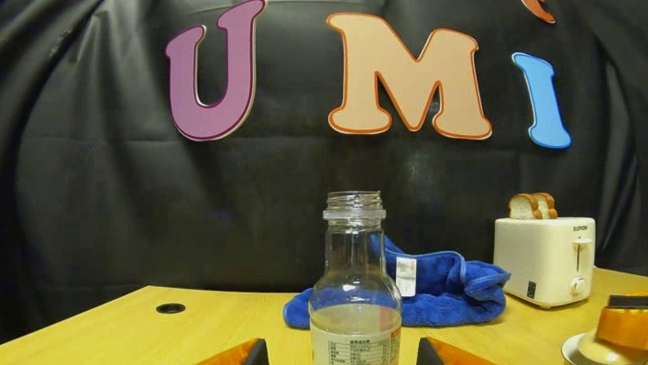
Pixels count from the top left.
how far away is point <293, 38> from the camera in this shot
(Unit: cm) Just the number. 54.5
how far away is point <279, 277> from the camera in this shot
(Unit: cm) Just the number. 53.2
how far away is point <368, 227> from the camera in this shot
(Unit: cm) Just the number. 16.5
